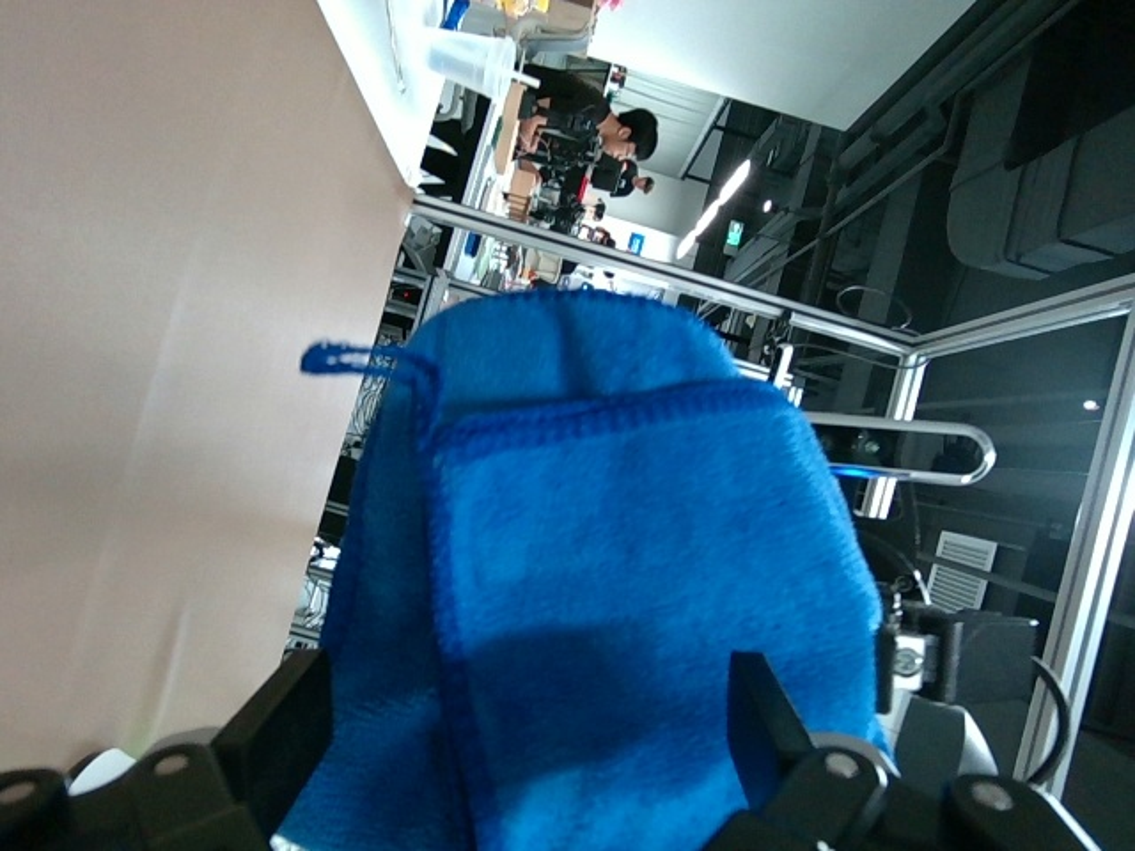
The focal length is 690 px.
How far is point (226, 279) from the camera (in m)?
0.785
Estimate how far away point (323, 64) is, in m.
0.877
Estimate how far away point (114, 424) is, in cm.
65.2
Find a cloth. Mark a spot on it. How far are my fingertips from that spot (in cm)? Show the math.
Where the fingertips would meet: pixel (529, 693), depth ≈ 16.4 cm
Cloth: pixel (593, 513), depth ≈ 16.0 cm
Forward = object depth - fingertip depth = 16.0 - 16.4 = -0.4 cm
Right of the fingertips ≈ 1.5 cm
Down from the fingertips ≈ -4.4 cm
Distance = √(forward² + right² + down²) = √((-0.4)² + 1.5² + (-4.4)²) = 4.7 cm
